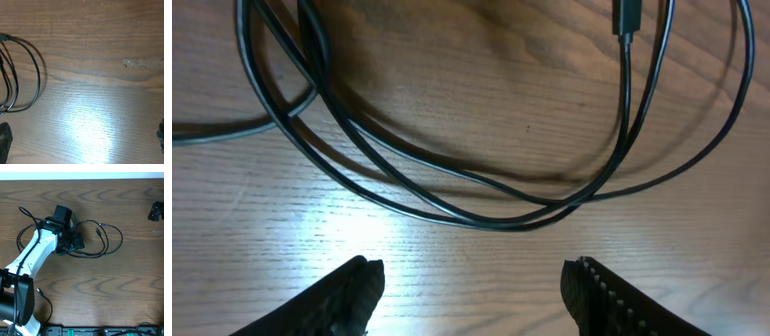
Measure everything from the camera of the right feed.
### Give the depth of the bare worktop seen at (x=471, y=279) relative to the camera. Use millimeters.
That's 208 mm.

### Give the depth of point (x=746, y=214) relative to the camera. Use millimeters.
That's 303 mm.

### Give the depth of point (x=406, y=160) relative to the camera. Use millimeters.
That's 160 mm.

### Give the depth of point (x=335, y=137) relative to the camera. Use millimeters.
That's 144 mm.

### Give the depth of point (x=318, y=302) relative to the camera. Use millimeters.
That's 67 mm.

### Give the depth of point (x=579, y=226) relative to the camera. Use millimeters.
That's 225 mm.

